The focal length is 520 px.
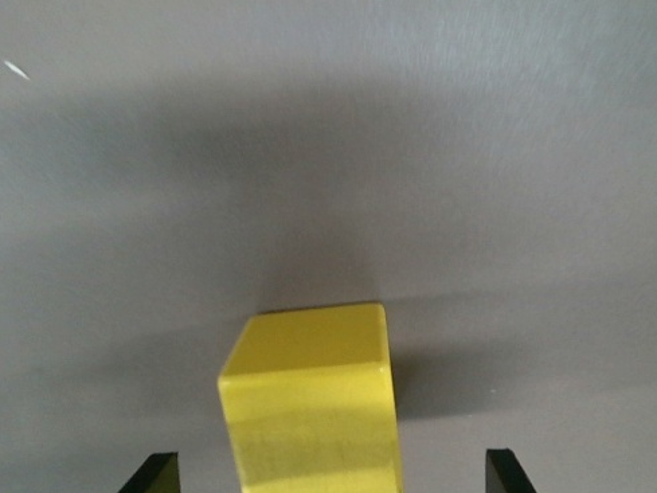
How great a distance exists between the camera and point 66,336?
201mm

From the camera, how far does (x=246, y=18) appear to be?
16.7 centimetres

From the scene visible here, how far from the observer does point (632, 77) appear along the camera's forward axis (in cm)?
16.1

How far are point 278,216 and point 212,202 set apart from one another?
0.02 metres

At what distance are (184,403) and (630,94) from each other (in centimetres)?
19.4

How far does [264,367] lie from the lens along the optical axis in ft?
0.51

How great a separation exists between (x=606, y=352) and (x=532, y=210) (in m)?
0.06

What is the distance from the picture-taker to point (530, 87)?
16.5cm

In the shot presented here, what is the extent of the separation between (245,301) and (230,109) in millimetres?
67

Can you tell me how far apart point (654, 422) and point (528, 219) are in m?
0.10

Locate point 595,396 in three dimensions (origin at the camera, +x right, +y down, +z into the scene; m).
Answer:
(0.103, 0.058, 0.191)

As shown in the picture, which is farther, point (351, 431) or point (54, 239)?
point (54, 239)

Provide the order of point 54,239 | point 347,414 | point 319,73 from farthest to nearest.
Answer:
point 54,239 → point 319,73 → point 347,414

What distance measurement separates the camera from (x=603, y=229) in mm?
174

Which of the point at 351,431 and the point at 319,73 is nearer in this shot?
the point at 351,431

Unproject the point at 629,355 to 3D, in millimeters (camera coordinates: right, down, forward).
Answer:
(113, 41, 185)

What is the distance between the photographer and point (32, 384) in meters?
0.21

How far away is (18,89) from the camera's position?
0.587 ft

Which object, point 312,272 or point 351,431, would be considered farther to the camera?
point 312,272

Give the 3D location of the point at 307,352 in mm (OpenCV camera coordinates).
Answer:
(-6, 33, 159)

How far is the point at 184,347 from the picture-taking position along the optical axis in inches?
7.83

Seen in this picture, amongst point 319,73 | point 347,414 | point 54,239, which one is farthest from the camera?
point 54,239
